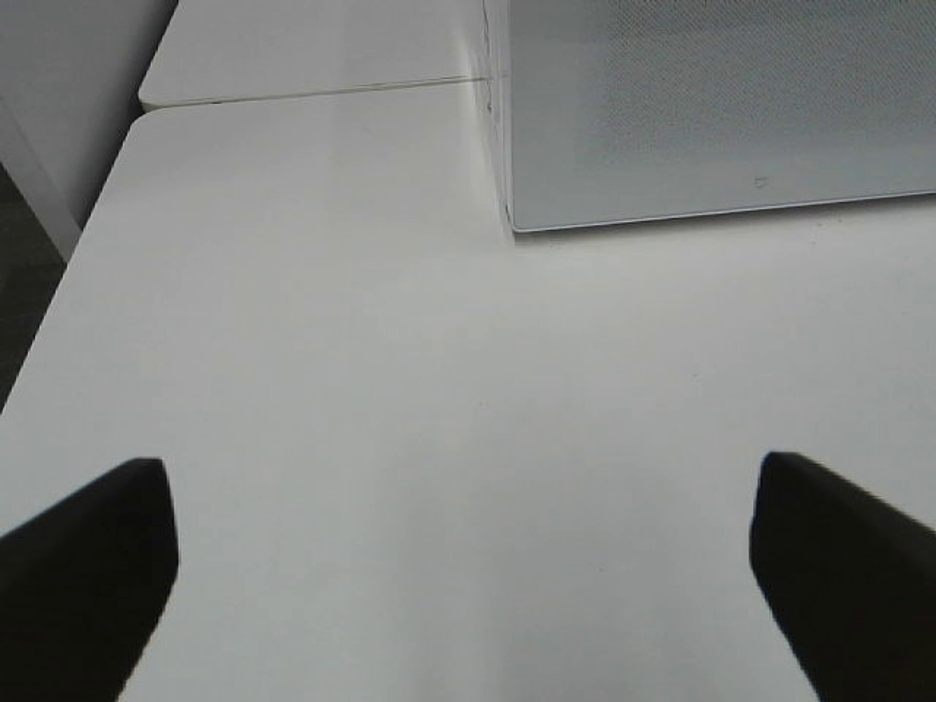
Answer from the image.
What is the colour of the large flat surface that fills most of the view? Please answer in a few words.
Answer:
White or very light grey
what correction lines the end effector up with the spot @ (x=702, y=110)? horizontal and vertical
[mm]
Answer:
147 millimeters right, then 35 millimeters up.
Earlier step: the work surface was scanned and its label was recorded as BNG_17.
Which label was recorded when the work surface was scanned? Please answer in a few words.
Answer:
BNG_17
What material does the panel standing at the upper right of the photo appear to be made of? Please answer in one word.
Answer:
Metal
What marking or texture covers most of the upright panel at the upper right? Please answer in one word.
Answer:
Dots
